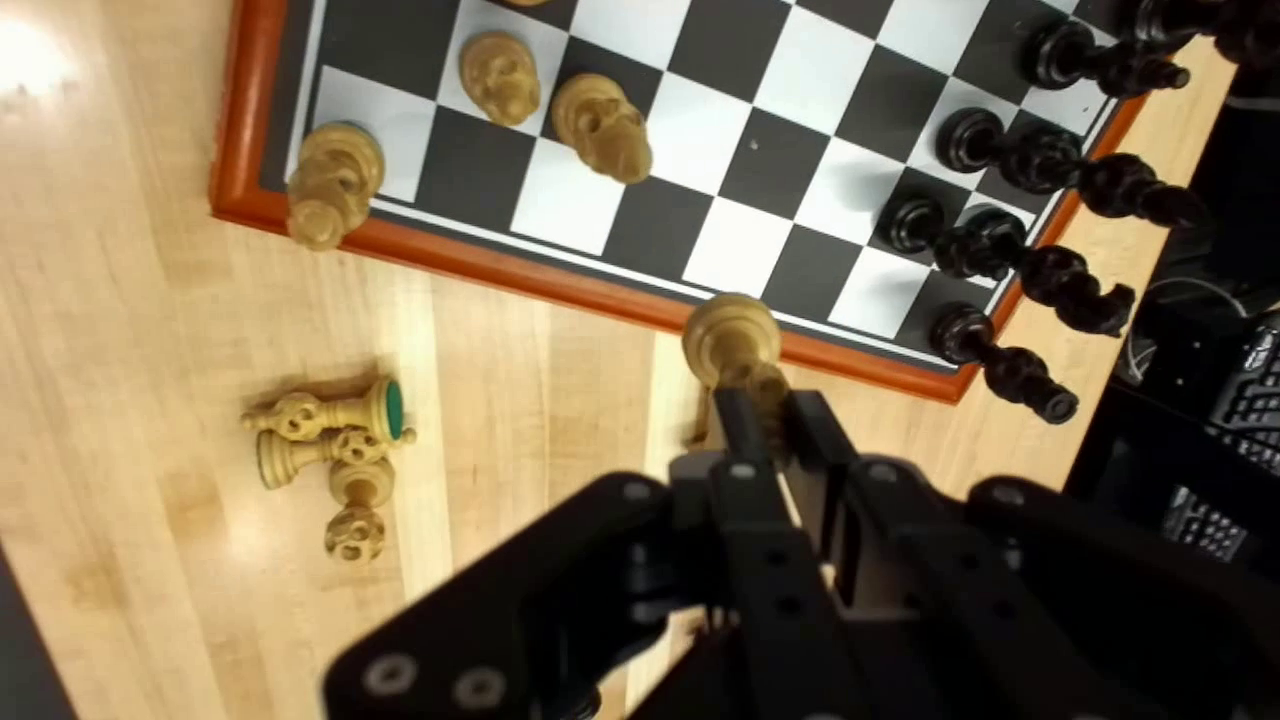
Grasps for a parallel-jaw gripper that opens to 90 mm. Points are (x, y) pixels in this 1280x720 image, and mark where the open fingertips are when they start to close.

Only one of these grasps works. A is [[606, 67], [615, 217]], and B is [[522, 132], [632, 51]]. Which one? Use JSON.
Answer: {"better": "A", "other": "slips"}

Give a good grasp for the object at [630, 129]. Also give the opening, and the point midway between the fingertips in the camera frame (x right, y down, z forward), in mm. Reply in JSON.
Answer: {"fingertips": [[569, 74], [652, 199]], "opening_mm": 49, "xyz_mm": [-9, -71, 237]}

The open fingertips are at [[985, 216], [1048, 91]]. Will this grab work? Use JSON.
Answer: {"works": true}

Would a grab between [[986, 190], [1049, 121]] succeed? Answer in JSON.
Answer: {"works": true}

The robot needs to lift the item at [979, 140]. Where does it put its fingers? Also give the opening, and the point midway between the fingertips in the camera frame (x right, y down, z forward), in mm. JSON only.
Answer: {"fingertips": [[985, 204], [1037, 100]], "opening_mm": 42, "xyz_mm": [148, -82, 293]}

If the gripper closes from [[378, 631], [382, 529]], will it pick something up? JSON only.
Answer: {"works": false, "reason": "misses"}

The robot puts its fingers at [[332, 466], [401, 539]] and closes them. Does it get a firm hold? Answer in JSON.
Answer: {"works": true}

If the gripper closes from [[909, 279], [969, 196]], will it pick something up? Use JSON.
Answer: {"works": true}

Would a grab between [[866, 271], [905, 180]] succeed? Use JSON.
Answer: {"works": false, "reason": "misses"}

